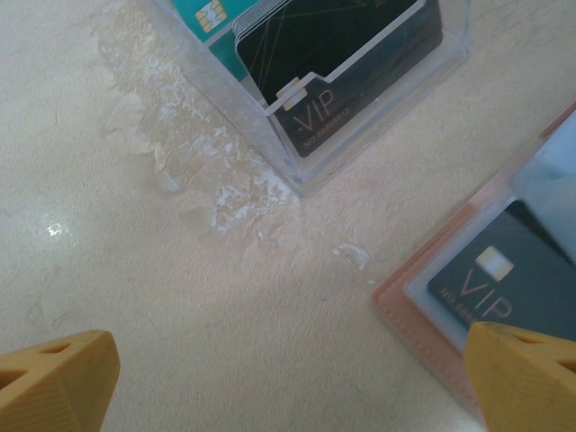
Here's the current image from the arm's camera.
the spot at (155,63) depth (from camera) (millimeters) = 187
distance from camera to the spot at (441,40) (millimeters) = 162
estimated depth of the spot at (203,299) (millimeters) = 150
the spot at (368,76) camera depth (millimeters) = 142
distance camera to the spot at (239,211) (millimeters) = 158
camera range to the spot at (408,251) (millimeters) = 144
